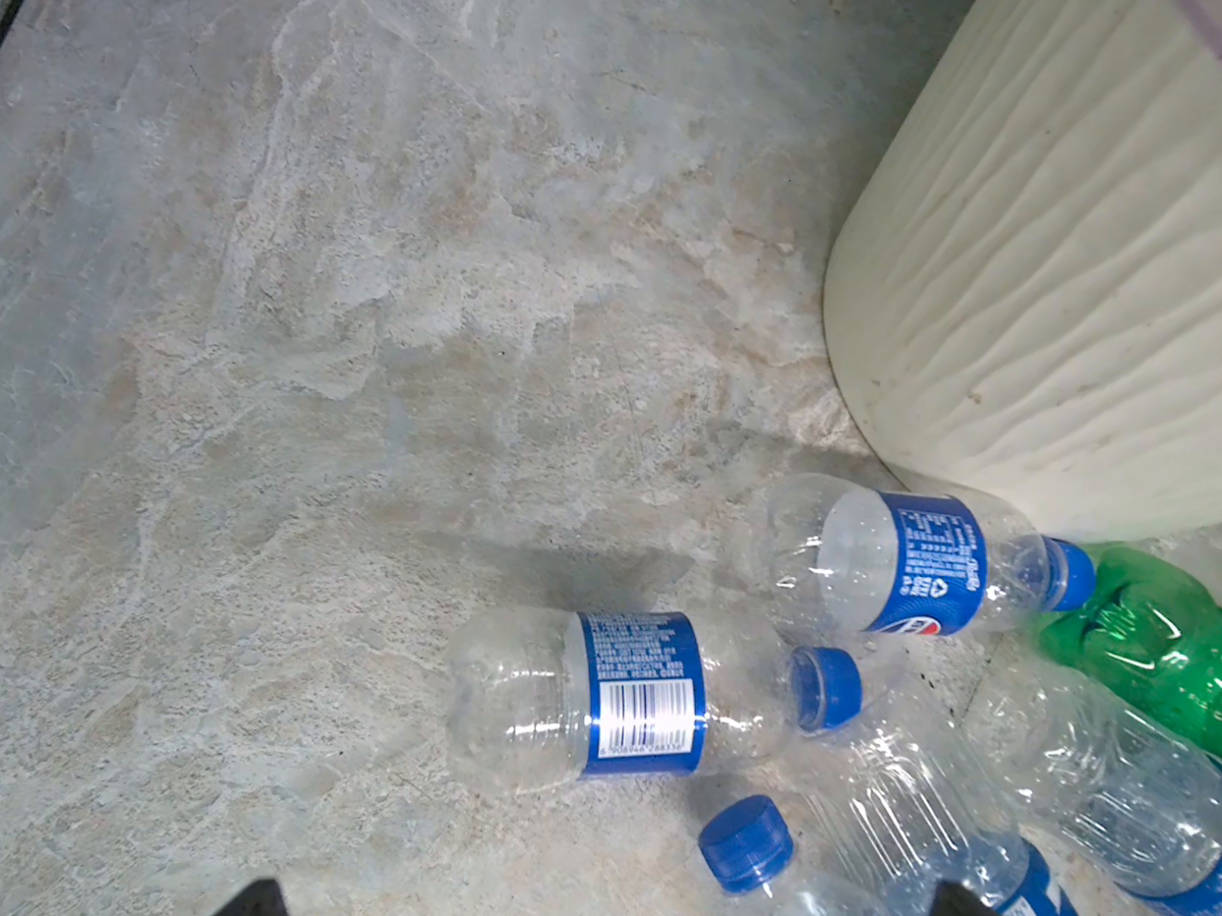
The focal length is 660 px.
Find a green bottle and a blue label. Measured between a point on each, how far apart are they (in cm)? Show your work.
Green bottle: pixel (1193, 662), depth ≈ 27.0 cm
Blue label: pixel (643, 650), depth ≈ 23.4 cm
Difference across the image ≈ 22.8 cm
Depth difference = 27.0 - 23.4 = 3.6 cm
Distance = √(difference across the image² + depth difference²) = √(22.8² + 3.6²) = 23.1 cm
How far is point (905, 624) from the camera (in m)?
0.271
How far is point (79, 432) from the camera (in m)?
0.271
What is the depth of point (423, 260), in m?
0.316
